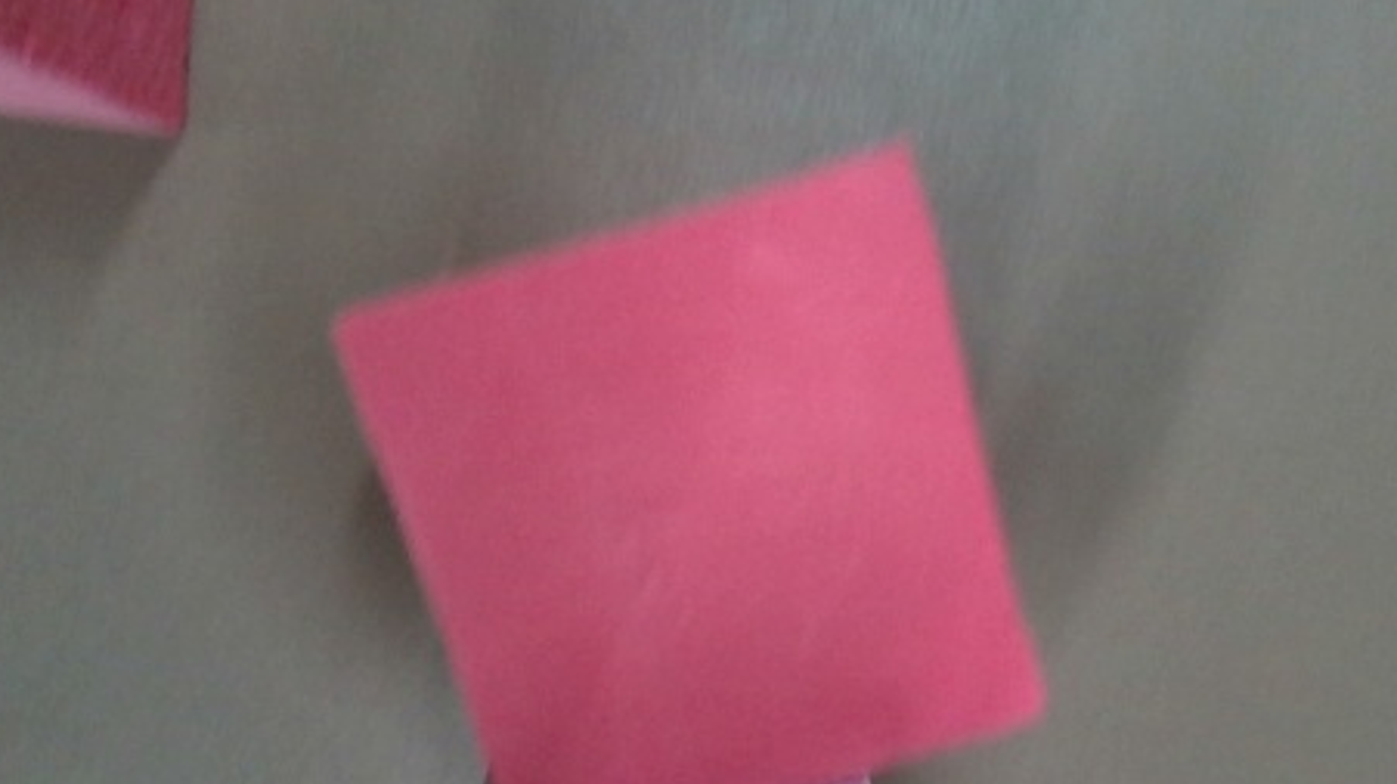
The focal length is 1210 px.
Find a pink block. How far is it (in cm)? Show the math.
Position in the image: (676, 450)
Edge pixels: (432, 594), (975, 431)
Size in pixels = sqrt((975 - 432)^2 + (594 - 431)^2) = 567 px
Physical size: about 5.8 cm
Depth = focal length * physical size / size in pixels = 1210 * 5.8 / 567 = 12.4 cm
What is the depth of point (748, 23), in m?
0.171
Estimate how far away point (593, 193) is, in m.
0.174
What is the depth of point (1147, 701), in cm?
19.4
